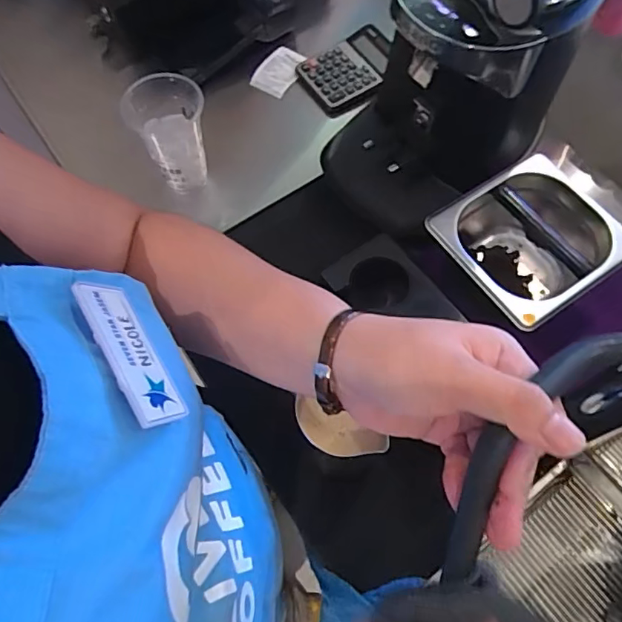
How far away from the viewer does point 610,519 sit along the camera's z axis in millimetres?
442

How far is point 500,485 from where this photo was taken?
8.92 inches

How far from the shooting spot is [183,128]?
2.033 ft

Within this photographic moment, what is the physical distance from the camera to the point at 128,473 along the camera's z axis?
21.6 cm

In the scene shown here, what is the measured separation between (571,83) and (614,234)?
0.876ft

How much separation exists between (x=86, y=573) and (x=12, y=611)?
26mm

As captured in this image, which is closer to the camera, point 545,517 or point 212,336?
point 212,336

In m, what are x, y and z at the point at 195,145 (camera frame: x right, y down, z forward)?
(-0.141, -0.202, 0.645)

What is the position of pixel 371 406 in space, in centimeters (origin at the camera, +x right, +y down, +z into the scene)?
(3.0, 4.7, 26.2)

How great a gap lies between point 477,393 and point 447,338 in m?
0.034

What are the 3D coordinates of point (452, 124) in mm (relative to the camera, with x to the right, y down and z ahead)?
(159, -210, 593)

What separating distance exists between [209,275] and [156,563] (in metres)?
0.162

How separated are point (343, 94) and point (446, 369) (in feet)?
2.115

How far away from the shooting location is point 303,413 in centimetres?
52.7

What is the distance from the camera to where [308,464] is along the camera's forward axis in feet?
1.794

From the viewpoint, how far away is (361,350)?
0.257 meters

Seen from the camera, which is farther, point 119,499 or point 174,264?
point 174,264

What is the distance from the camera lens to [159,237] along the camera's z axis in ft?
1.140

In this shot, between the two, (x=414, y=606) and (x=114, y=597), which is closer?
(x=114, y=597)

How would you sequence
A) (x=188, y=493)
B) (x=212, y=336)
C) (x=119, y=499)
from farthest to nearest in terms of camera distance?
(x=212, y=336), (x=188, y=493), (x=119, y=499)

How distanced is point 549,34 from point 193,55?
0.642 m

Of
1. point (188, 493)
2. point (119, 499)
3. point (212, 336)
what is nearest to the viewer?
point (119, 499)

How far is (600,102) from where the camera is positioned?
717mm
